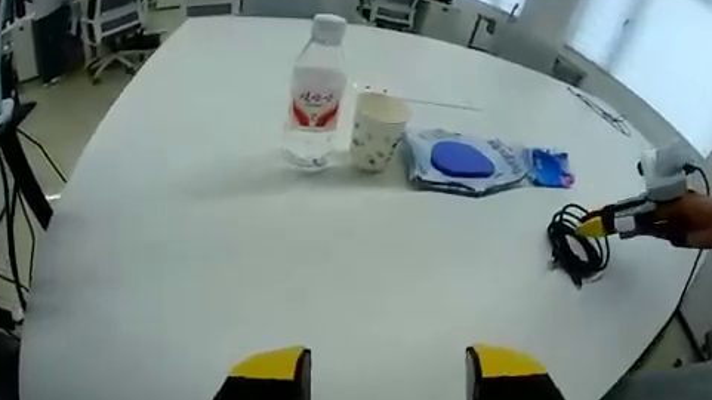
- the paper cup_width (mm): 55
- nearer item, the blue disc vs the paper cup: paper cup
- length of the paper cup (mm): 95
